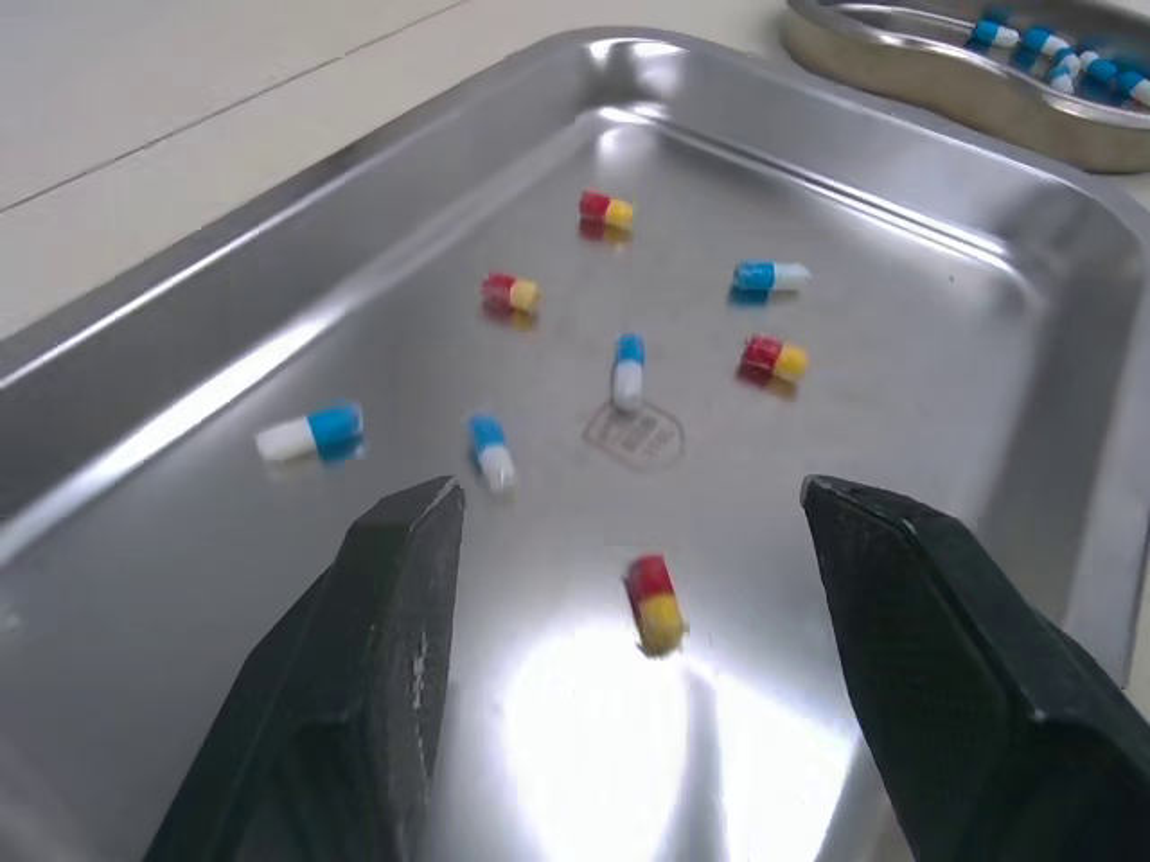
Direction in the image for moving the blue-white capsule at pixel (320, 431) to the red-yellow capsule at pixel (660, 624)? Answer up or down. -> down
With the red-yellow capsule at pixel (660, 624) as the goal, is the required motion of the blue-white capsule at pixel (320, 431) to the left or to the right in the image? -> right
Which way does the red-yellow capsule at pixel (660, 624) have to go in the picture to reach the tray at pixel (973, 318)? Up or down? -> up
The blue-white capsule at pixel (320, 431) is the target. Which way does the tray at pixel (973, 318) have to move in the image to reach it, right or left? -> left
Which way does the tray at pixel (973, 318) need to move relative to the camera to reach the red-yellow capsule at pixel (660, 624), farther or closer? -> closer
